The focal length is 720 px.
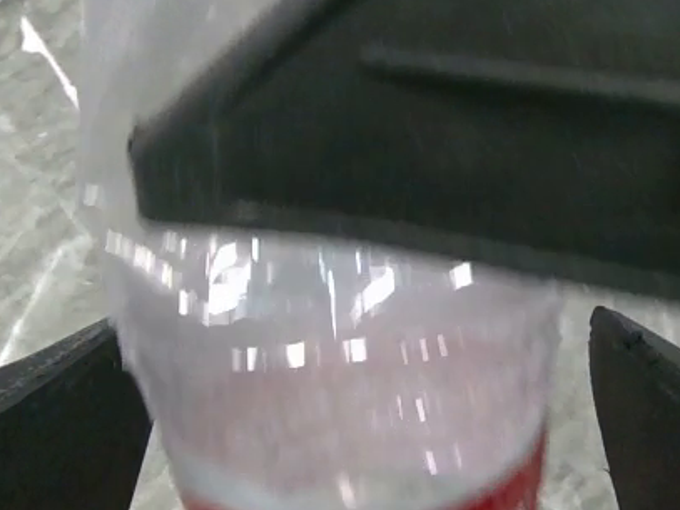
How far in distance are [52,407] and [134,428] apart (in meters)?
0.033

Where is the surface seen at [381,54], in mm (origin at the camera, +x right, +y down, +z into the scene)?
(5, -23, 83)

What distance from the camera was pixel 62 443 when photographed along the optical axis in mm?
109

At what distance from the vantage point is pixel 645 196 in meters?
0.084

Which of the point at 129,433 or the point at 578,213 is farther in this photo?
the point at 129,433

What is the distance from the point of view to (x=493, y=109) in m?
0.084

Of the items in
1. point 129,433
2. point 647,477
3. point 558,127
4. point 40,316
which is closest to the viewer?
point 558,127

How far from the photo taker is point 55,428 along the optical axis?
0.351 ft

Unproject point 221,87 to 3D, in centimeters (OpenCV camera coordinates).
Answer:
(-1.4, -2.0, 8.7)

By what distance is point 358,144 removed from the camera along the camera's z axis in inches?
3.47

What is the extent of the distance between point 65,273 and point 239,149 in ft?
1.030

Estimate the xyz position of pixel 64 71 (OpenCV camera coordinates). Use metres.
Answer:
(-0.147, -0.099, 0.400)

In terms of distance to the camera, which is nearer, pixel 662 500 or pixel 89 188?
pixel 662 500

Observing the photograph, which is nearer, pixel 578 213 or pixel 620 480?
pixel 578 213

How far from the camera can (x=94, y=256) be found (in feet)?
1.255

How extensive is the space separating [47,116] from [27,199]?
1.84 inches

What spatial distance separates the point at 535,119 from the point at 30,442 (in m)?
0.078

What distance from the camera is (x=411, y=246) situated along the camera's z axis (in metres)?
0.088

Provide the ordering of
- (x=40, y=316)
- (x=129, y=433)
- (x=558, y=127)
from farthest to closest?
(x=40, y=316) → (x=129, y=433) → (x=558, y=127)

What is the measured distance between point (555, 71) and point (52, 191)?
35.1cm

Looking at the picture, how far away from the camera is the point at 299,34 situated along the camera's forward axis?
8.3 cm

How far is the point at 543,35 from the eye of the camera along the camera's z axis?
80 millimetres
